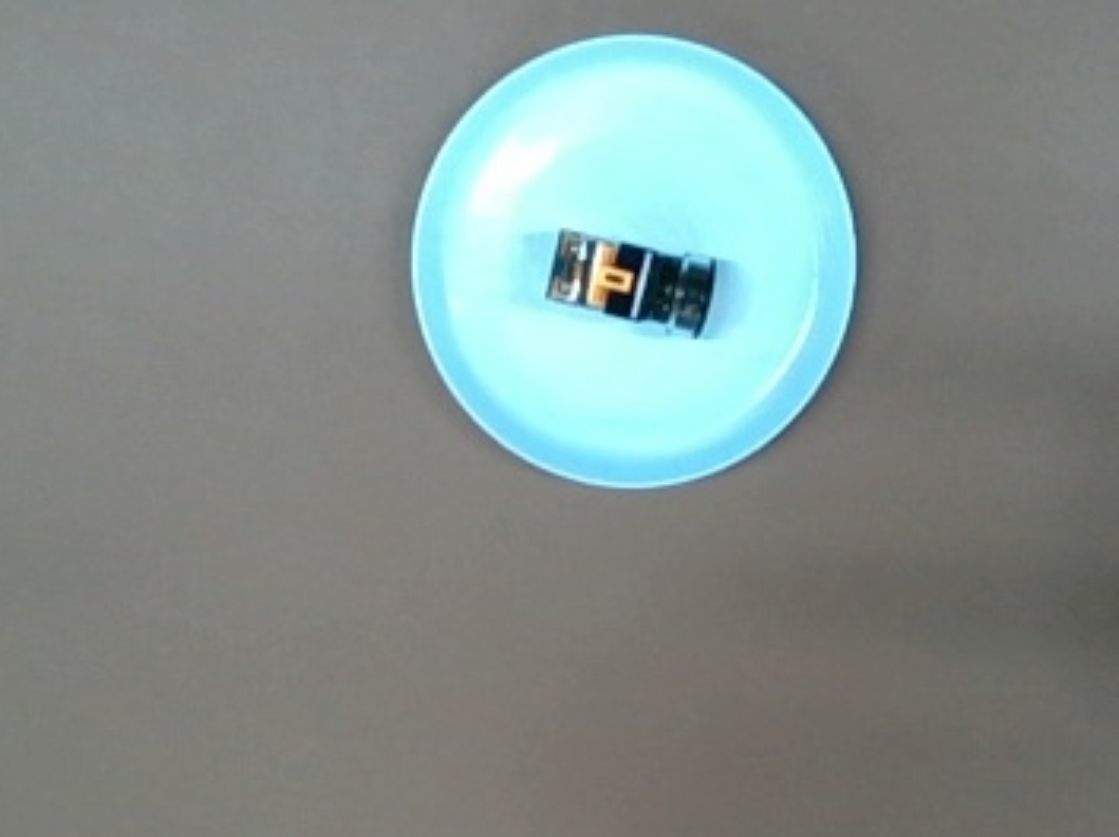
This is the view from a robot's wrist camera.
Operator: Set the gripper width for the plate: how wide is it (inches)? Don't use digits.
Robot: seven inches
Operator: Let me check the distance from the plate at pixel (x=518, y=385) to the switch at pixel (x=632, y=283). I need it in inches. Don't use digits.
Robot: three inches
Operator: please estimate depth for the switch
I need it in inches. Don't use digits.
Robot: twenty inches
